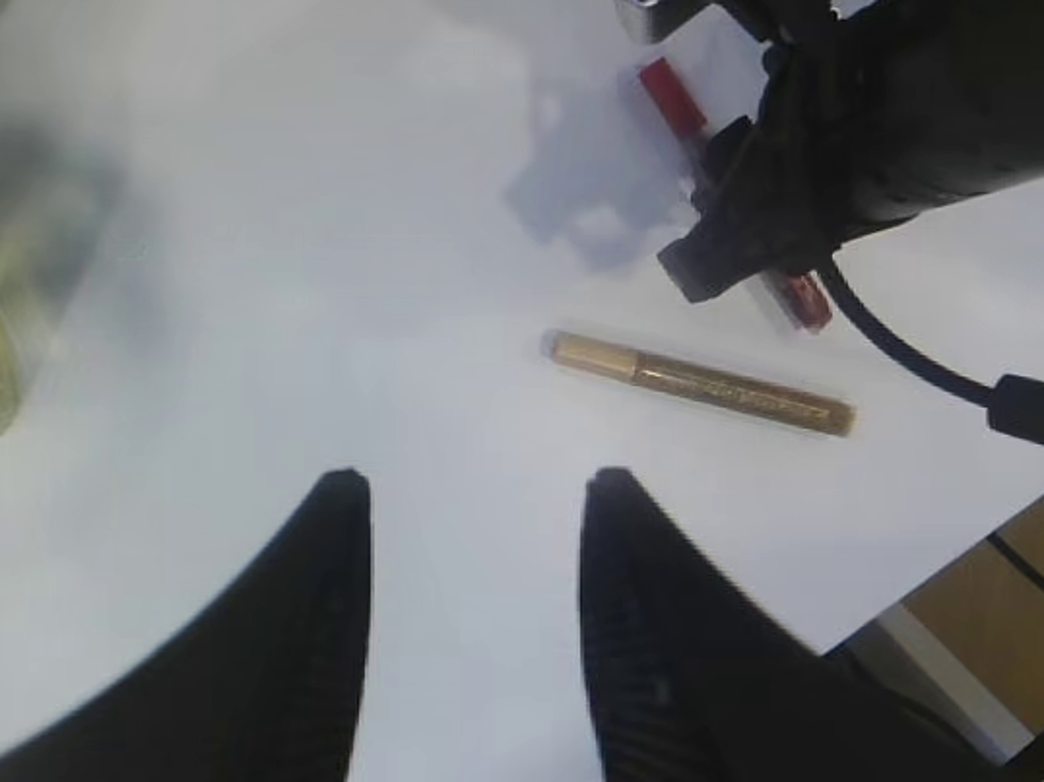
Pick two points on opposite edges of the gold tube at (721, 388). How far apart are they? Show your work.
Real size ~ 12.8 cm
Endpoints: (551, 345), (852, 422)
Size in pixels = sqrt((852 - 551)**2 + (422 - 345)**2) = 311 px
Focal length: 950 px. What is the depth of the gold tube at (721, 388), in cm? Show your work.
Distance from the camera = focal length * real size / size in pixels = 950 * 12.8 / 311 = 39.1 cm
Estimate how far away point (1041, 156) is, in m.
0.201
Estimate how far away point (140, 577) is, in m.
0.364
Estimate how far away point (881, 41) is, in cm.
23.1
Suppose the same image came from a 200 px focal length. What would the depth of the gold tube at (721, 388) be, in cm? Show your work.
Distance from the camera = focal length * real size / size in pixels = 200 * 12.8 / 311 = 8.2 cm
